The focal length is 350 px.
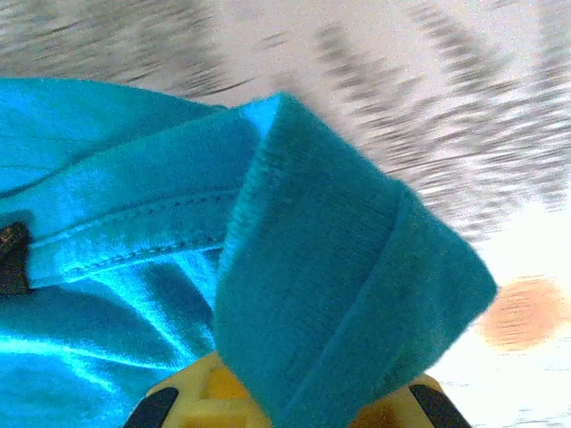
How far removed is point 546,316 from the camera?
0.494ft

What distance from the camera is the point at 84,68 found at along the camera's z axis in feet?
0.345

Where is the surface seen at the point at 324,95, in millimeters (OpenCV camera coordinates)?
(12, -38, 113)

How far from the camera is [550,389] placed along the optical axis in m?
0.165

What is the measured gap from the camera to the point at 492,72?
0.115 m

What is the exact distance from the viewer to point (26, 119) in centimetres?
10.7

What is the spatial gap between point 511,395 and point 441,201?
4.33 inches

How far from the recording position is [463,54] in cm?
11.3

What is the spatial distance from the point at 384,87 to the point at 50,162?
0.369 ft

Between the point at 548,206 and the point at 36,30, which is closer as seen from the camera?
the point at 36,30

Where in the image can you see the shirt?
[340,294]

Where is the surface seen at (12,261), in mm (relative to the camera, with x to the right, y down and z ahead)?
(-93, 16, 116)

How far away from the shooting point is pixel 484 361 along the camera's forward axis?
0.513ft

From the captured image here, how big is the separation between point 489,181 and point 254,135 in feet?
0.292

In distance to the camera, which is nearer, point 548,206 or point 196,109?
point 196,109

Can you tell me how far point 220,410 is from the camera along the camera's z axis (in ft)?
0.190
